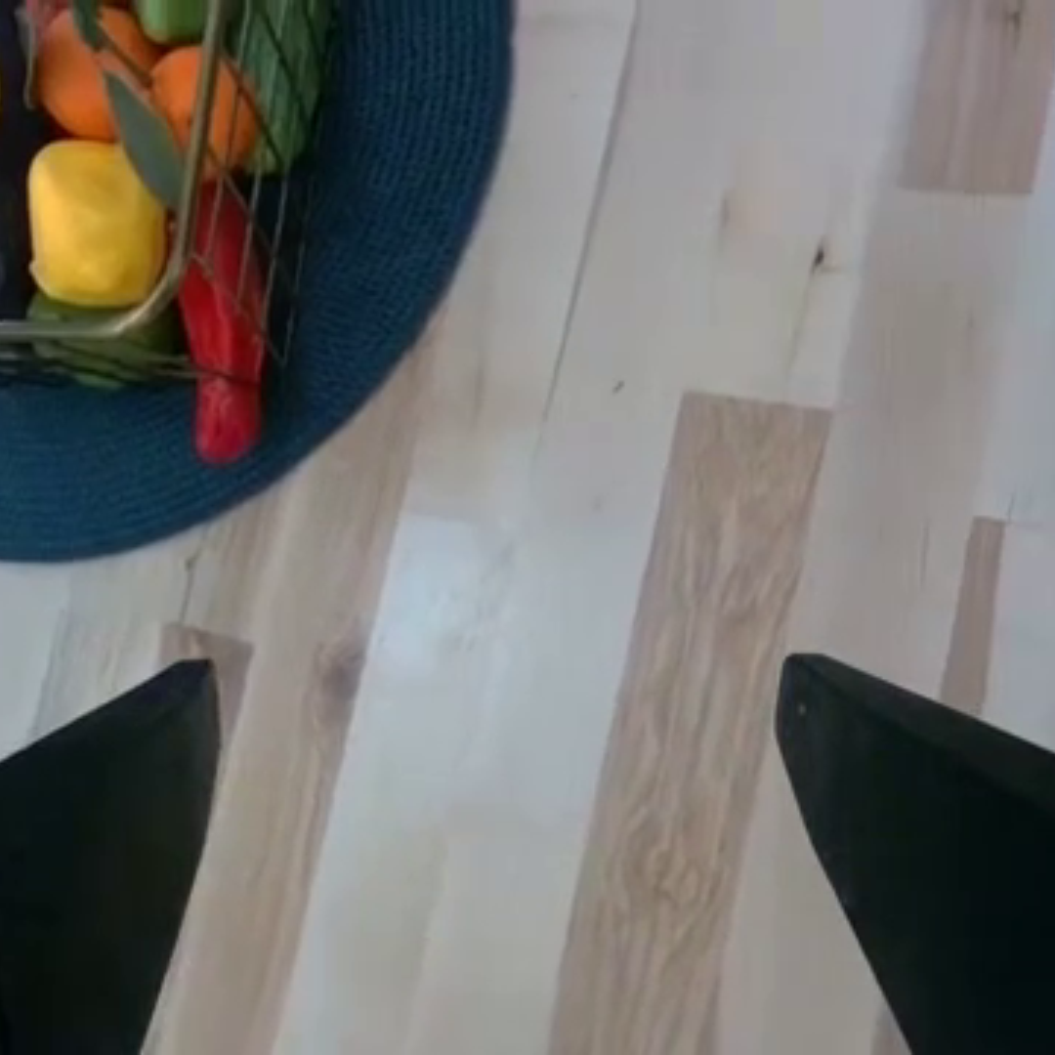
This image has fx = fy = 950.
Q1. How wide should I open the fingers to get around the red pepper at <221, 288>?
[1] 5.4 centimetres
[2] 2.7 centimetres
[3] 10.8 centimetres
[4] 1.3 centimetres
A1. 2

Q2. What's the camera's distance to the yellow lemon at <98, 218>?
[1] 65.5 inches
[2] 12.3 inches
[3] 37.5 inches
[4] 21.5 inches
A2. 2

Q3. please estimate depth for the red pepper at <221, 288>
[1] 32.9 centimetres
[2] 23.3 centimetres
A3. 1

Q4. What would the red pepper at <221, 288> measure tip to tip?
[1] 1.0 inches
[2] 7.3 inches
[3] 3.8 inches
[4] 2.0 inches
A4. 3

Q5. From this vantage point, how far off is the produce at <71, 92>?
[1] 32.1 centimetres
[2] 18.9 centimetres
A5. 1

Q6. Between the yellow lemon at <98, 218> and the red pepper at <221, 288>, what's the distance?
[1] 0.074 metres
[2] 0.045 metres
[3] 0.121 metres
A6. 2

